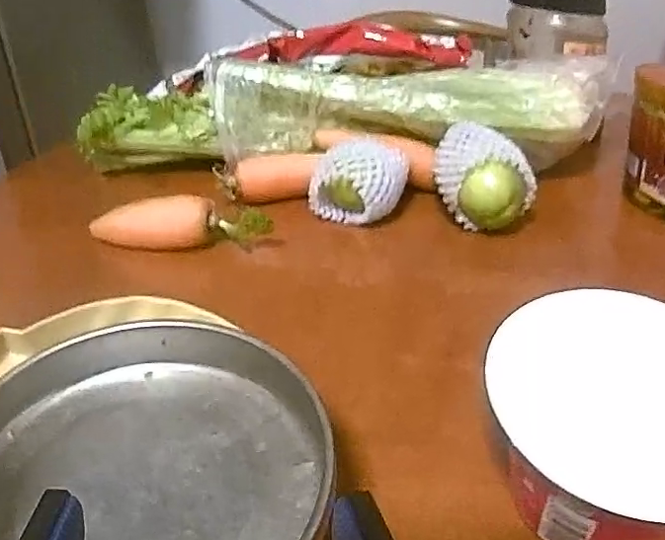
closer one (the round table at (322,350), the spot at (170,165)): The round table at (322,350).
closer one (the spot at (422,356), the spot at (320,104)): The spot at (422,356).
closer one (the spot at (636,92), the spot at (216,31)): The spot at (636,92).
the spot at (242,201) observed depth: 418 mm.
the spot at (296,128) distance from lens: 436 mm.
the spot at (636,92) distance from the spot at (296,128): 256 mm.
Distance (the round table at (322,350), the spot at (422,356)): 48 mm.
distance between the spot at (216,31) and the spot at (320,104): 1071 mm.
